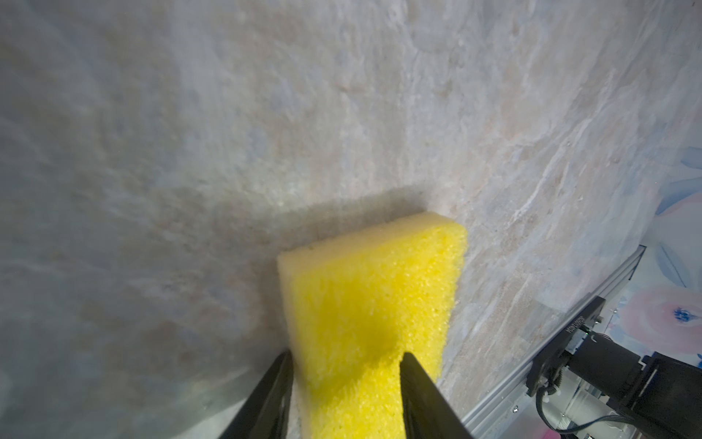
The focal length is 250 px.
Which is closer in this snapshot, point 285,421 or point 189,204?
point 189,204

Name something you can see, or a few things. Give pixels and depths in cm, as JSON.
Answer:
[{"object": "yellow sponge", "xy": [372, 296], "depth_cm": 8.2}]

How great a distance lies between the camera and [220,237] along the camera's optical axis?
69mm

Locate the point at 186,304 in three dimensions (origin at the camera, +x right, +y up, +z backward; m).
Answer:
(-0.045, -0.021, -0.070)

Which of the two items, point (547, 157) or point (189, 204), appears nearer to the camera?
point (189, 204)

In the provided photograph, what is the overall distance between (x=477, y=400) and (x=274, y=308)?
0.262 m

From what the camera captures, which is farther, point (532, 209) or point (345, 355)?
point (532, 209)

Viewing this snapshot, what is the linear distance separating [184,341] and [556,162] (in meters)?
0.220

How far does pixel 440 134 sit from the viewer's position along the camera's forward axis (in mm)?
100

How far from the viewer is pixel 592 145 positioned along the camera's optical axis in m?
0.183

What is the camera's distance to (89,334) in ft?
0.197

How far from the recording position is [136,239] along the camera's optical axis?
59 millimetres

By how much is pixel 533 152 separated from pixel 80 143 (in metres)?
0.189

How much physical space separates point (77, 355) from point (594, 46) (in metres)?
0.254

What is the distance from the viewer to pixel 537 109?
0.426 feet

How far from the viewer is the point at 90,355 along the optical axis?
0.202ft

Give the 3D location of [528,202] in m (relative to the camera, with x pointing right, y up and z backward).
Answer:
(0.119, 0.014, -0.160)

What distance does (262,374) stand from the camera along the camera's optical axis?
9.2 centimetres
